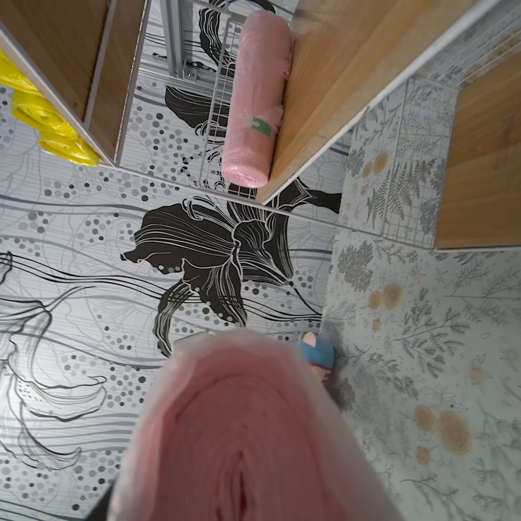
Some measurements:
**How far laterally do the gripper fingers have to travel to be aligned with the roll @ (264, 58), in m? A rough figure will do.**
0.03 meters right

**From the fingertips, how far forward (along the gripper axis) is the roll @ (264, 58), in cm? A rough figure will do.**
about 25 centimeters

